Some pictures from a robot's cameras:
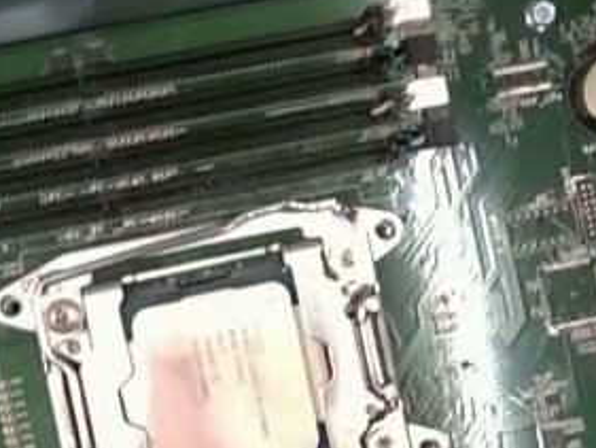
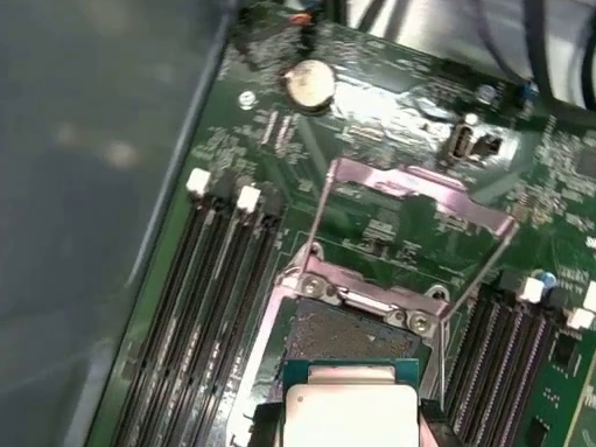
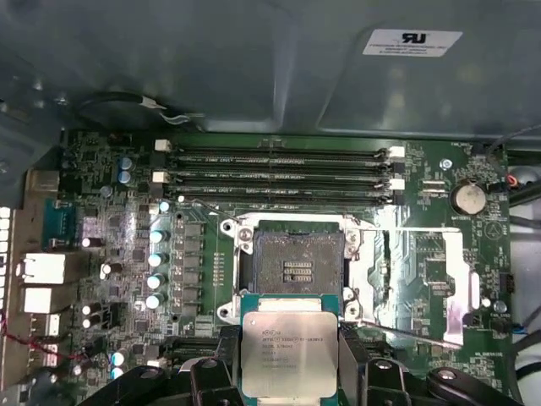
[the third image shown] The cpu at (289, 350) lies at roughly 150 millimetres from the camera.
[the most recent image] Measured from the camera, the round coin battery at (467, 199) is 219 millimetres away.
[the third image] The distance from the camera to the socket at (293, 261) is 218 millimetres.
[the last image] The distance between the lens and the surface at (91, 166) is 224 millimetres.
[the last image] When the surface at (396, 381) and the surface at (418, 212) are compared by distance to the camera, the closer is the surface at (396, 381).
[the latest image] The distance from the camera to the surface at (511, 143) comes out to 232 millimetres.
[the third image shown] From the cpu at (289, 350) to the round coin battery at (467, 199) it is 156 millimetres.
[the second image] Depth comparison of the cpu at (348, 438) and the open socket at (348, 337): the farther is the open socket.
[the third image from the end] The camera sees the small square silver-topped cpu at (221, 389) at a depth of 197 millimetres.
